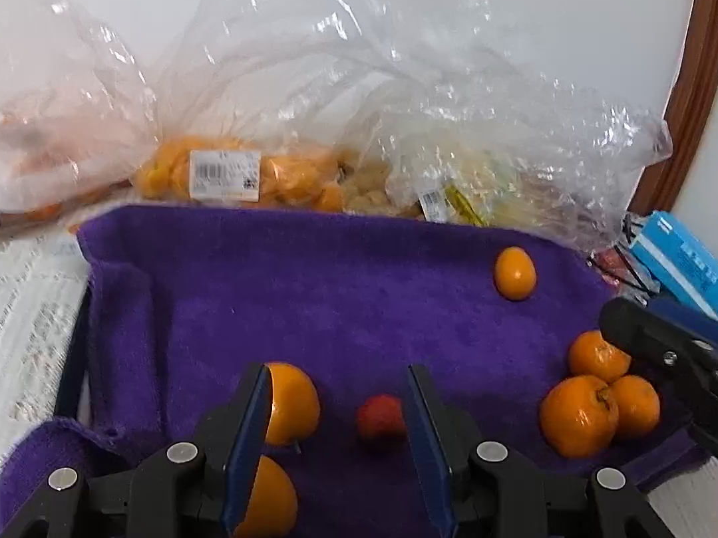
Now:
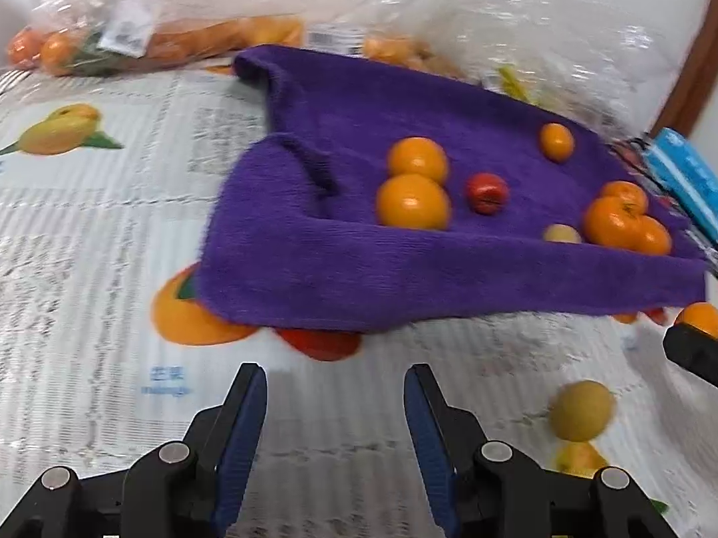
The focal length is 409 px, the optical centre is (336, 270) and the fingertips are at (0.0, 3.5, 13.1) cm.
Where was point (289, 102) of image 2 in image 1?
[121, 310]
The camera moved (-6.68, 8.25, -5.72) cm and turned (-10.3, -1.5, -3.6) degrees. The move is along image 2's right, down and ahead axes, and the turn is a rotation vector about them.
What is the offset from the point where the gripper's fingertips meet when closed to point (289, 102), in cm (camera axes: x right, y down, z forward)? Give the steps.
Same point in image 1: (121, 310)
Lens distortion: too large to triangulate
Estimated depth: about 23.0 cm
Right of the camera: about -2.8 cm
Down from the camera: about -10.1 cm
From the fingertips = (right, down, depth) - fingertips = (-2.8, -10.1, 23.0) - (0.0, 3.5, 13.1) = (-2.8, -13.6, 9.9) cm
Between the fingers? no
